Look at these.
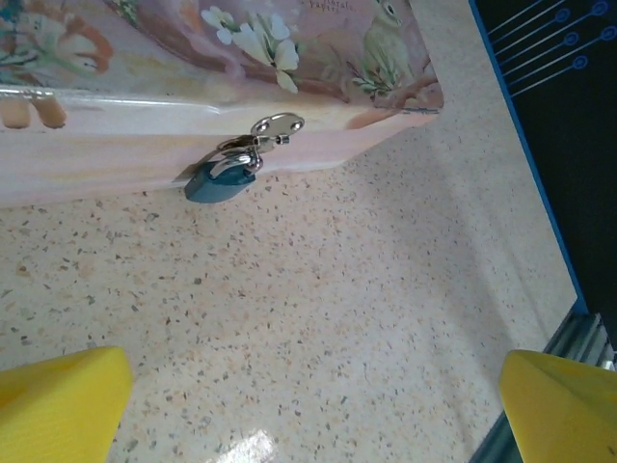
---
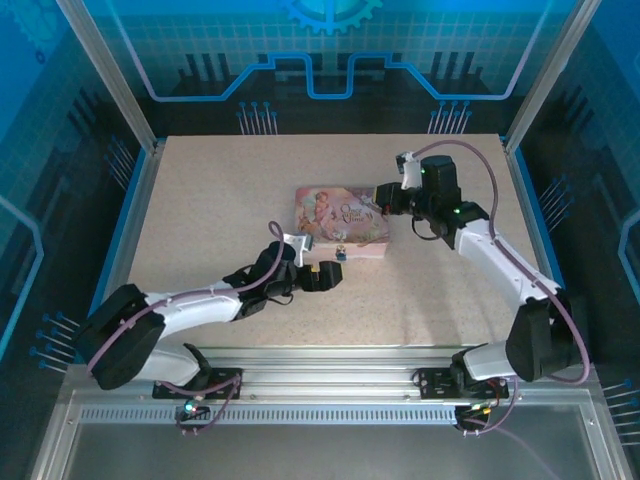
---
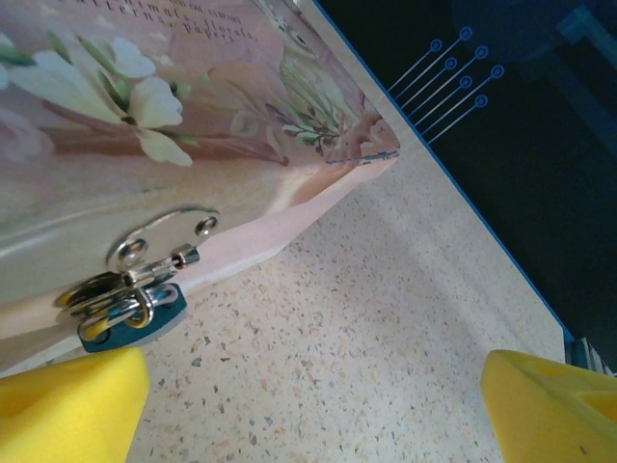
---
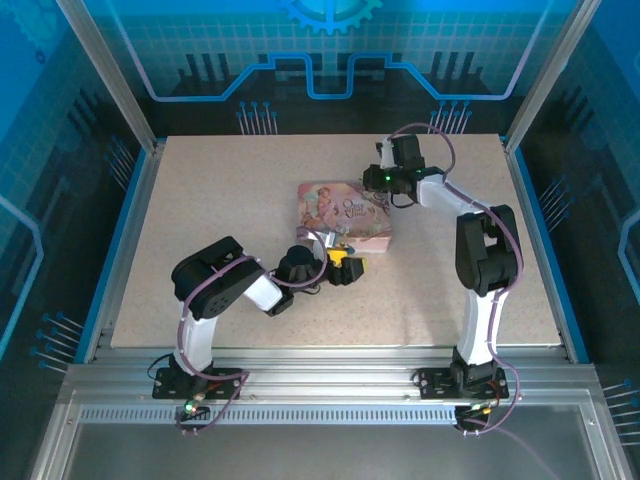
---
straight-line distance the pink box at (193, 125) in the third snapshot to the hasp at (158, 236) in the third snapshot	0.024 metres
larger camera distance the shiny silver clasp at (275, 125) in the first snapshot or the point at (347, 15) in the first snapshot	the point at (347, 15) in the first snapshot
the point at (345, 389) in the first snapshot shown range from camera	0.221 metres
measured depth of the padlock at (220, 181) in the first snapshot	0.158 metres
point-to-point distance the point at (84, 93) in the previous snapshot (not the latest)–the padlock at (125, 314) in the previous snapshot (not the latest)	0.045 metres
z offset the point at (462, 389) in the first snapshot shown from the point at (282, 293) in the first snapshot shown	0.087 metres
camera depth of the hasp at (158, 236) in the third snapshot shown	0.071 metres
